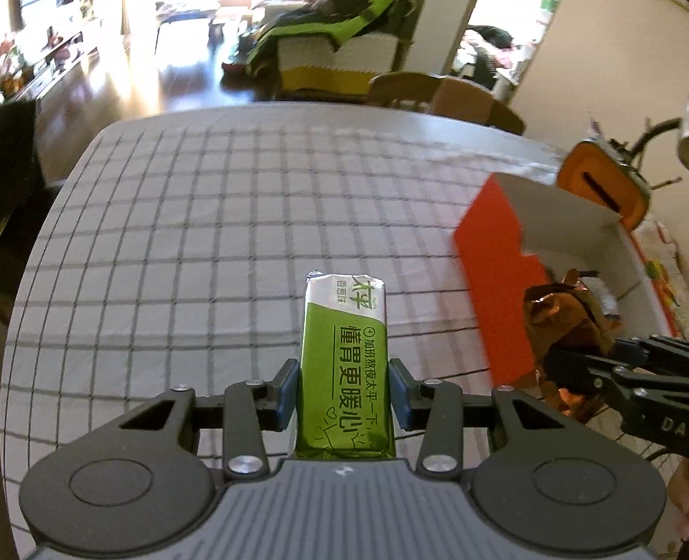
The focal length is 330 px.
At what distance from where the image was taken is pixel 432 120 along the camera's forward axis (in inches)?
23.42

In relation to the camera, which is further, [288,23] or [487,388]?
[288,23]

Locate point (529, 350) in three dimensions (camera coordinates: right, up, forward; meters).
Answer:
(0.162, -0.061, 0.252)

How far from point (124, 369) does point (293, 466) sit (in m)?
0.259

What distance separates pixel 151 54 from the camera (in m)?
2.358

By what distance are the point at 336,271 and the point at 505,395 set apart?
0.263 metres

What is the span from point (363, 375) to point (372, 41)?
1967 millimetres

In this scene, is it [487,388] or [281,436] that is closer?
[281,436]

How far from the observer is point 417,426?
3.80 inches

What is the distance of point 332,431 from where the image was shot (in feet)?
0.412

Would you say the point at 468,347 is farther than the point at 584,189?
No

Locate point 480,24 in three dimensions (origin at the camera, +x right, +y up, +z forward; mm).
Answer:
(1515, 2851, 2631)

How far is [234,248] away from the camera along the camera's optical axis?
33.1 cm

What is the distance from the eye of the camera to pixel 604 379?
117mm

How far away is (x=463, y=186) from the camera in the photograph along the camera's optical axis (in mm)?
481

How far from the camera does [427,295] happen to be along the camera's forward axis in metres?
0.347

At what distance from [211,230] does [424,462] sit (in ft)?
1.098

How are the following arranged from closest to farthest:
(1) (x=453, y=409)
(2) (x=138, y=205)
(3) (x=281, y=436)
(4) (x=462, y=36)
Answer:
(1) (x=453, y=409), (3) (x=281, y=436), (2) (x=138, y=205), (4) (x=462, y=36)

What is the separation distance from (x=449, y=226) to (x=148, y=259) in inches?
14.36

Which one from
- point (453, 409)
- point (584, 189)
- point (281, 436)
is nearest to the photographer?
point (453, 409)

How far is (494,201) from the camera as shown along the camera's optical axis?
31.9 cm

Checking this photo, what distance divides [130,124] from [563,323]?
0.622 m

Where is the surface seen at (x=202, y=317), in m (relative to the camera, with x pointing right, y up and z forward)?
(-0.130, -0.034, 0.283)
